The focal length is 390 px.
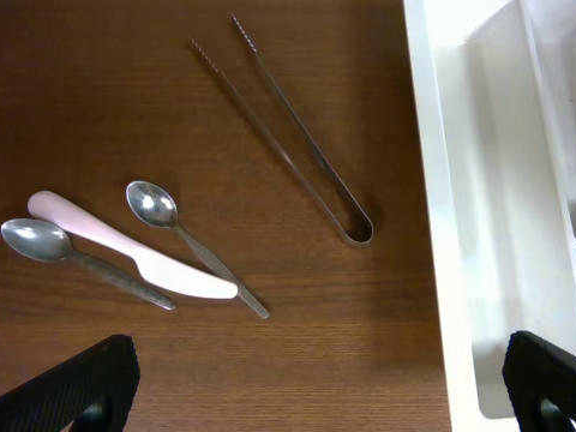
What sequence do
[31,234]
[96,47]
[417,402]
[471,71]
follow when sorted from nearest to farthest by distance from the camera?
[417,402] < [31,234] < [471,71] < [96,47]

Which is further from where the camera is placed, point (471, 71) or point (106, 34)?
point (106, 34)

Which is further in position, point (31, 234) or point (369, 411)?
point (31, 234)

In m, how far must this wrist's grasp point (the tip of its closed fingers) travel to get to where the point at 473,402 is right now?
0.18

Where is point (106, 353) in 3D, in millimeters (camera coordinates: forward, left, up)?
(87, 39, -30)

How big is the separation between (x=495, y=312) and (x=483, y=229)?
63 mm

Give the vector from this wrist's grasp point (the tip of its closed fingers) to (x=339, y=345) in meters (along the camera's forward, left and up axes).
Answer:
(0.184, -0.029, -0.059)

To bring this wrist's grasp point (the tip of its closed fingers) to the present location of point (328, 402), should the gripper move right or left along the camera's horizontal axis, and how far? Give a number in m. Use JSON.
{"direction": "right", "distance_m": 0.021}

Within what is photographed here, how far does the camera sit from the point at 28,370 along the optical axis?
0.29 metres

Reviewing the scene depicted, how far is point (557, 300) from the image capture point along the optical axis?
0.24 meters

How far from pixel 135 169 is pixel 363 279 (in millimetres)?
198

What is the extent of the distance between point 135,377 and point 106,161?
0.853ft

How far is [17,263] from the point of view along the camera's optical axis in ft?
1.01

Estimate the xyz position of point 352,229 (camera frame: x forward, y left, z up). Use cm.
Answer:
(29.7, -5.0, -1.1)

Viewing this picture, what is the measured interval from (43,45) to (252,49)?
179mm

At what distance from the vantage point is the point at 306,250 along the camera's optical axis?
296 millimetres

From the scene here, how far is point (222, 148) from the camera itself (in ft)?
1.05

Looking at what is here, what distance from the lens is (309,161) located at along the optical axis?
31.2cm

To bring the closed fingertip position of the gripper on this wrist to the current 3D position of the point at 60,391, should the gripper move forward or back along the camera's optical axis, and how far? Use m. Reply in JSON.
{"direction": "back", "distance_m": 0.022}

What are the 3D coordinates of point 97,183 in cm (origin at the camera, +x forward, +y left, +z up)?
(31.9, 14.8, 2.6)

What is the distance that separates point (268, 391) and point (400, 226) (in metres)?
0.15

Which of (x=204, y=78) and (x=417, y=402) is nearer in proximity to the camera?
(x=417, y=402)

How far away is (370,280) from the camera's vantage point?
28.8 centimetres

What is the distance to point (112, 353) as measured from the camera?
89 millimetres

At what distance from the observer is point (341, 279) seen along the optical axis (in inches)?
11.39

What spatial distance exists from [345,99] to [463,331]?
0.20 meters

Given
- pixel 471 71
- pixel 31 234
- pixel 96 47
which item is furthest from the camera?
pixel 96 47
